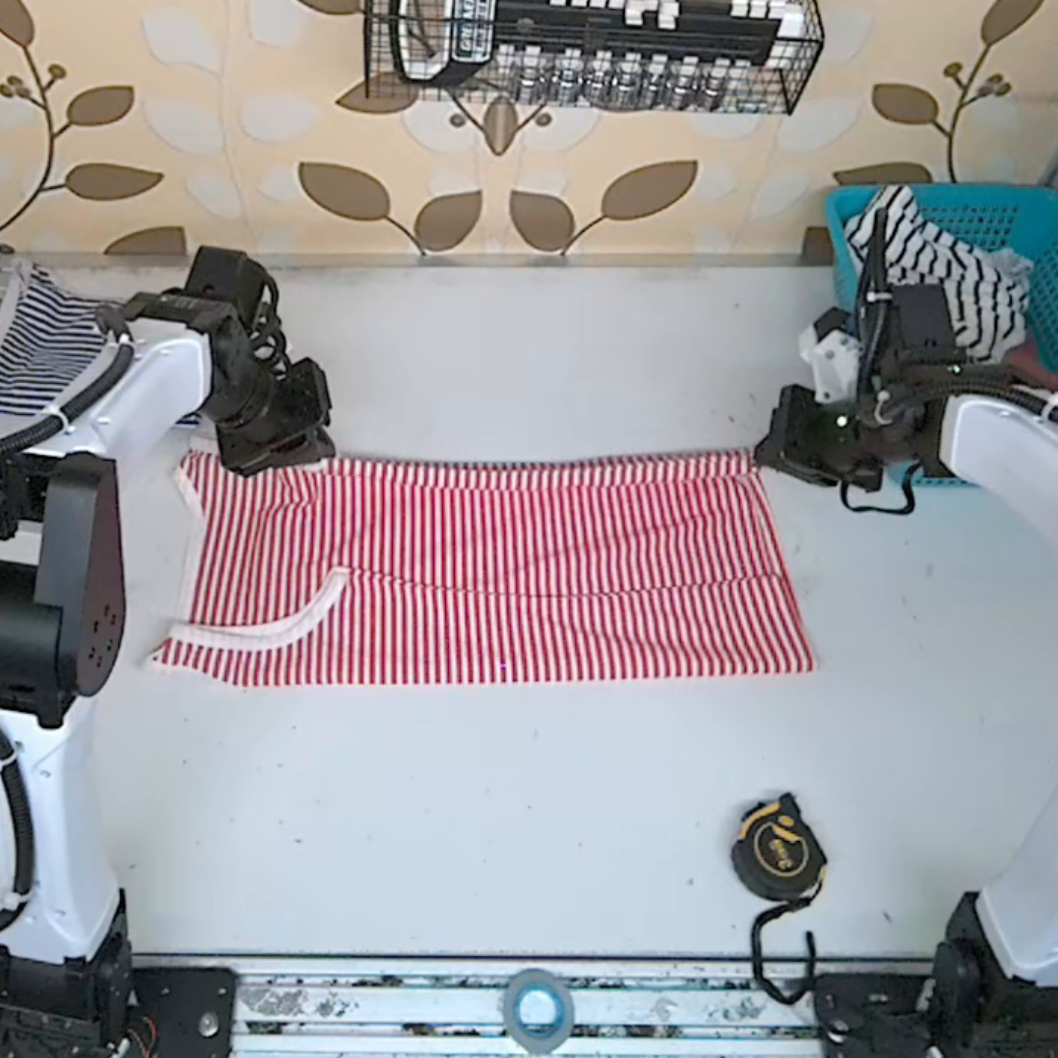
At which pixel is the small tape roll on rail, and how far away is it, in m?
(540, 1009), 0.766 m
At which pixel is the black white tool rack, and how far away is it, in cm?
(584, 34), 85.1 cm
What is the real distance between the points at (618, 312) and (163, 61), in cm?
54.1
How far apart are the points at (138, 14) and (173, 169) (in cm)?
18.5
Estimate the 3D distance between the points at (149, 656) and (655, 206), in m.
0.710
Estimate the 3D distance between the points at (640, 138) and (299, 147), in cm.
35.9
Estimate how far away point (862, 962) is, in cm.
78.8
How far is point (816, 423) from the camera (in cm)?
86.5
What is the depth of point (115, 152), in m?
1.144
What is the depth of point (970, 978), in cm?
66.7
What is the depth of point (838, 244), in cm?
111.8
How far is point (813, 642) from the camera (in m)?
0.937
